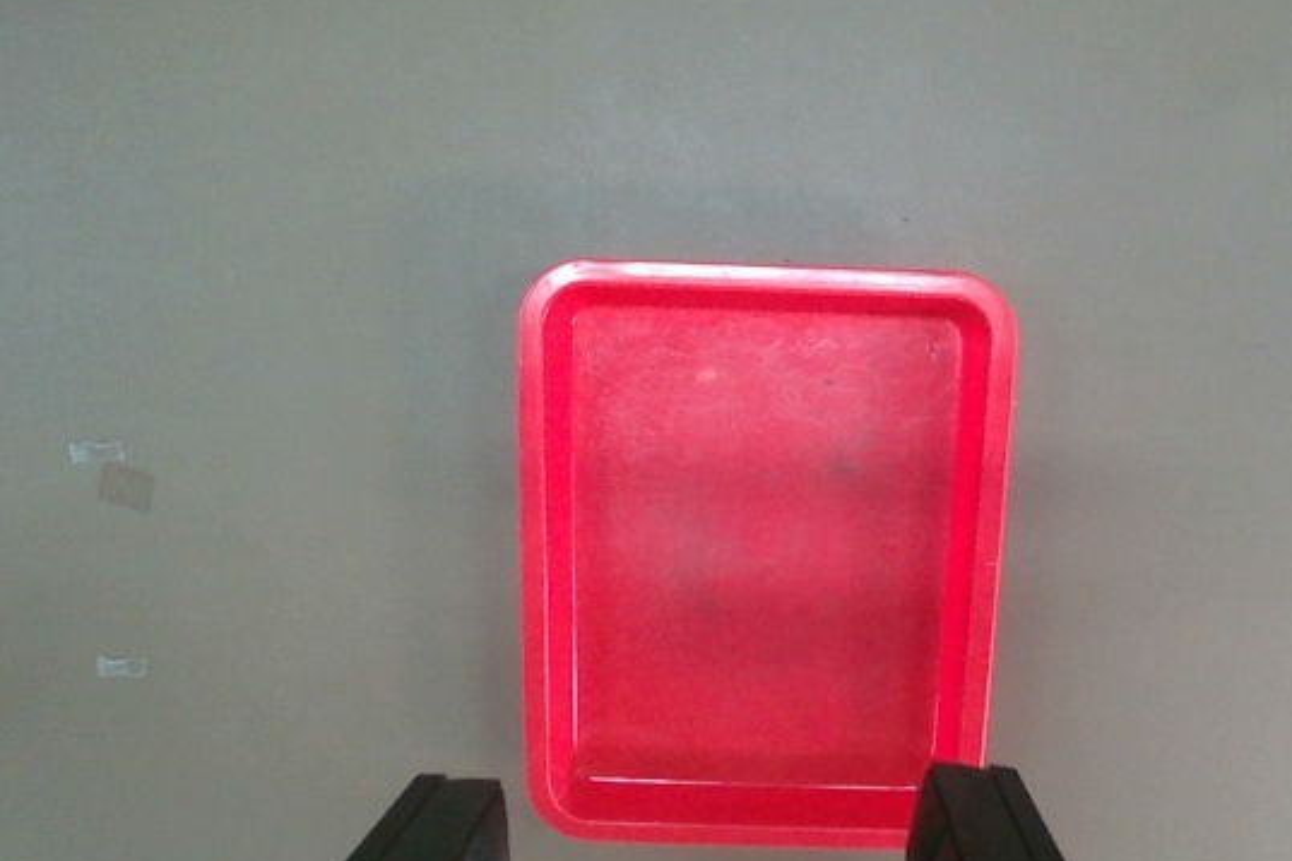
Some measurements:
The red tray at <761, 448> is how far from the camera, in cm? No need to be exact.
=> 53 cm
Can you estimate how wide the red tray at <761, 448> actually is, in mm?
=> 262 mm
